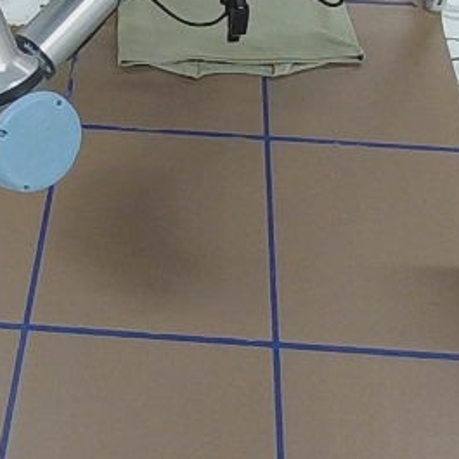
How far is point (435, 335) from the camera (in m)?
1.017
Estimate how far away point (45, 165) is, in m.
0.724
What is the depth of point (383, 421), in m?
0.943
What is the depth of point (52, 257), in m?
1.094
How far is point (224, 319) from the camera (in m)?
1.031
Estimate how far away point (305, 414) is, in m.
0.947
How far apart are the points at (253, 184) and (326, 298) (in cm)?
24.3
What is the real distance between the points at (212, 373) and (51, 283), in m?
0.299
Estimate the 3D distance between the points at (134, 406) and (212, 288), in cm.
22.5
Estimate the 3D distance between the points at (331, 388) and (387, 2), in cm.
89.3
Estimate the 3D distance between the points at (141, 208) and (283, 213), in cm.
25.5
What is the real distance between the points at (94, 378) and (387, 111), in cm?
76.5
